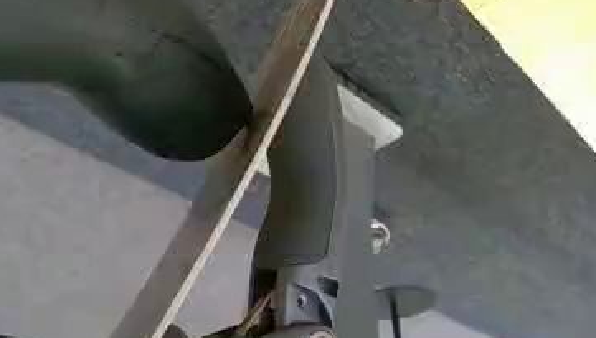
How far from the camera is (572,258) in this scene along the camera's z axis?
219.0 cm

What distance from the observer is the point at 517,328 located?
2695mm

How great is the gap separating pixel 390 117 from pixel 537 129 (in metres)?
0.358

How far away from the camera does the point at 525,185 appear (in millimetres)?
1806

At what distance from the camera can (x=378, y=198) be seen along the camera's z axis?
5.960 feet

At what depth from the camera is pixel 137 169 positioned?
162.2 centimetres

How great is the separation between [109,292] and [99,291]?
0.034 metres

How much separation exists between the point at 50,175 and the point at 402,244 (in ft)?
3.227

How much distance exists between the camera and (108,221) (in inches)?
71.50

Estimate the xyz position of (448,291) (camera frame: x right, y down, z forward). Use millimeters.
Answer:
(483, 400, 2345)

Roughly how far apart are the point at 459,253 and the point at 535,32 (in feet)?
6.363

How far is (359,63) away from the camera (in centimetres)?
138.1

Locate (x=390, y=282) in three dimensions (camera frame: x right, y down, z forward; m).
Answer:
(0.286, 0.361, 2.263)

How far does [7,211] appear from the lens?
173.8 centimetres

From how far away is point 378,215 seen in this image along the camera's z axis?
1884mm

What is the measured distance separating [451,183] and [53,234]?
1.034m

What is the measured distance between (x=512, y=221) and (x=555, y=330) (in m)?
0.985

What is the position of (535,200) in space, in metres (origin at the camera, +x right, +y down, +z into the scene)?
(0.604, 0.083, 1.874)
